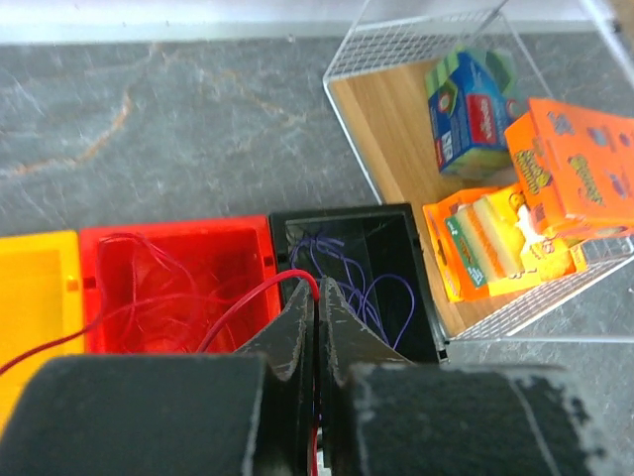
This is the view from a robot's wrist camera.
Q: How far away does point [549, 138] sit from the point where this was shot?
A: 292 millimeters
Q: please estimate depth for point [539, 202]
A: 301 millimeters
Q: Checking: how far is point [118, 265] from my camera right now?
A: 268 millimeters
